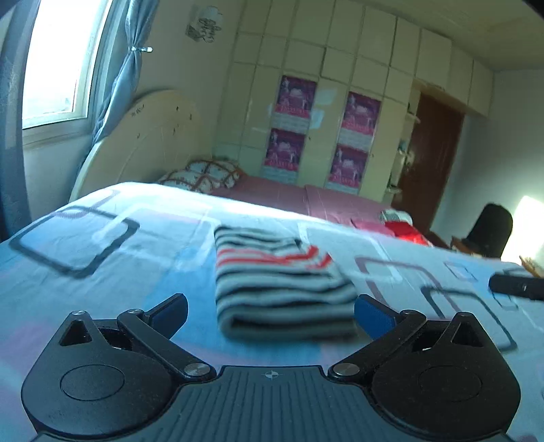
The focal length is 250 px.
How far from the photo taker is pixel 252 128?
8.850ft

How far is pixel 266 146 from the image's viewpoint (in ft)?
9.145

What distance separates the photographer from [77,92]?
752 millimetres

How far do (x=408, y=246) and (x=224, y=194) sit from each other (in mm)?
1336

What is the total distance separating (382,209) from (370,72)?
5.343 feet

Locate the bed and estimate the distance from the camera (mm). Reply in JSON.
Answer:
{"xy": [102, 289], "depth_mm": 335}

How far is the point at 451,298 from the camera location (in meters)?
0.528

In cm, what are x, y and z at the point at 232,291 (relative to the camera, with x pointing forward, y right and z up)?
(35.9, -5.5, -7.7)

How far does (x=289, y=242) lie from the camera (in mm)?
538

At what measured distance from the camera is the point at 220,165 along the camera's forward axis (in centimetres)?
200.8

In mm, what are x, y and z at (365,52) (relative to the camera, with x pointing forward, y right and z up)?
(2186, 1076, 2105)

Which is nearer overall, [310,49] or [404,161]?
[310,49]

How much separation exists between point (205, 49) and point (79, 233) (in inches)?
80.13

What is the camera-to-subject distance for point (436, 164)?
3127mm

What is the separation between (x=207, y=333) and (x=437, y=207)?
4172mm

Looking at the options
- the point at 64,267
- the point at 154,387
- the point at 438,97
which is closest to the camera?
the point at 154,387

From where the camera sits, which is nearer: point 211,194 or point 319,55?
point 211,194

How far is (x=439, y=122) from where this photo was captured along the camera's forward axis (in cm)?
282.8
